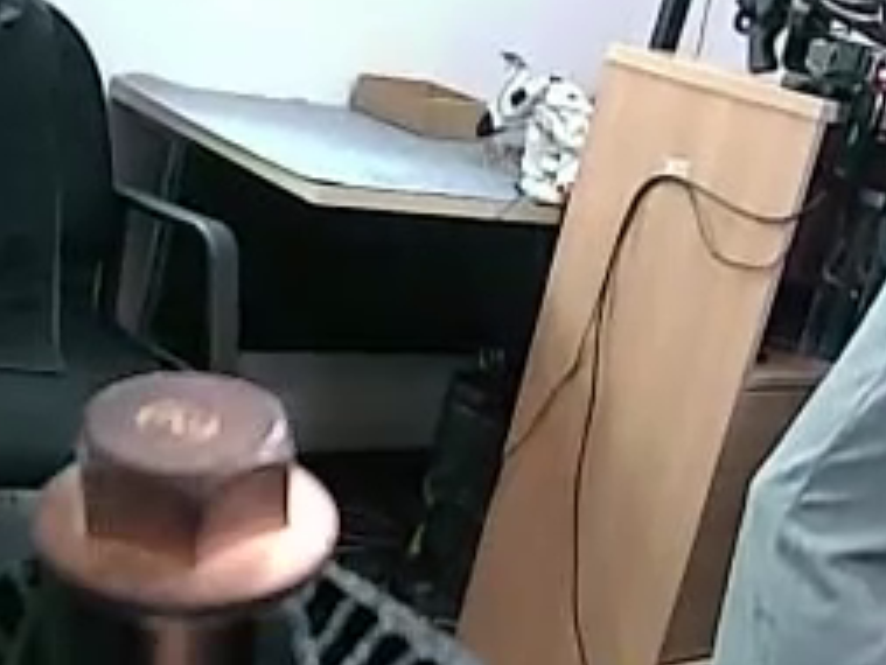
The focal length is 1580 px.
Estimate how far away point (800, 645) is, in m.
1.637
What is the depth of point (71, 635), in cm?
12.0
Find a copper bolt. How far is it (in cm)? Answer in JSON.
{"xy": [187, 519], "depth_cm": 11.9}
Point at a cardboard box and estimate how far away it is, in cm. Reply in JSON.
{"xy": [404, 99], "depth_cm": 279.5}
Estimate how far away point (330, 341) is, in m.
2.827
